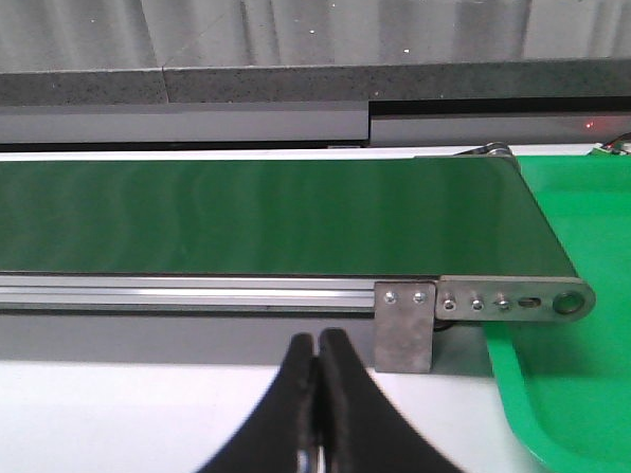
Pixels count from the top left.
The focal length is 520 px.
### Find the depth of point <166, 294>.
~30 centimeters

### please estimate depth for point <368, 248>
~31 centimeters

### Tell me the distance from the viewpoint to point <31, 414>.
~30 centimeters

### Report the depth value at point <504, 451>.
~27 centimeters

